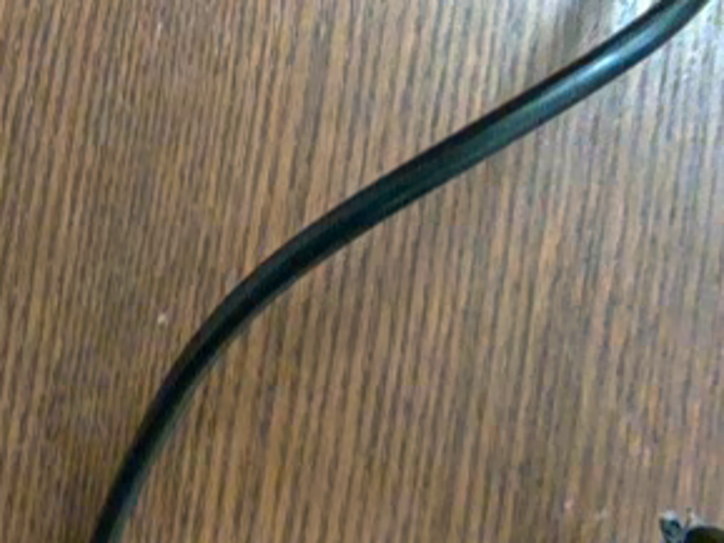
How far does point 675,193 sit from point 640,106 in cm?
1.3

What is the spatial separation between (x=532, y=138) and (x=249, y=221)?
4.1 centimetres

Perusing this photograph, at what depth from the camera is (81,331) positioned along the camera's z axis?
107 mm

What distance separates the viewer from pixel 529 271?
0.371 ft

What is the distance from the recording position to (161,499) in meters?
0.106

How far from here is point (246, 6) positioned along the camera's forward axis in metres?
0.112

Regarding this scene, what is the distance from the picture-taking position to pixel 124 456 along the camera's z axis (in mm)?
106

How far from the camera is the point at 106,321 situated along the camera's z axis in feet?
0.352

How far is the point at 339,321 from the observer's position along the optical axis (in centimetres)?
11.0

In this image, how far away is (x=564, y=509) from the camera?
0.111 m

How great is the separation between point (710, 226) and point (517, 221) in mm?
27

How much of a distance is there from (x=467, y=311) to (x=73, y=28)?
67 mm

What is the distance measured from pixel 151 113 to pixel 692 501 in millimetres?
90

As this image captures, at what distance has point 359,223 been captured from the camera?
10.8 cm

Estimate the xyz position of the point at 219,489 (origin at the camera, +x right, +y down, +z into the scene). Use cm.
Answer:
(-1.9, 2.9, 10.7)

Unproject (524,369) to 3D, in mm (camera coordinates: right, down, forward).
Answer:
(22, 13, 112)

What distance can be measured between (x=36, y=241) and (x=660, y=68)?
90 millimetres

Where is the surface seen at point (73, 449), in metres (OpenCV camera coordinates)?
(-0.039, 0.024, 0.106)
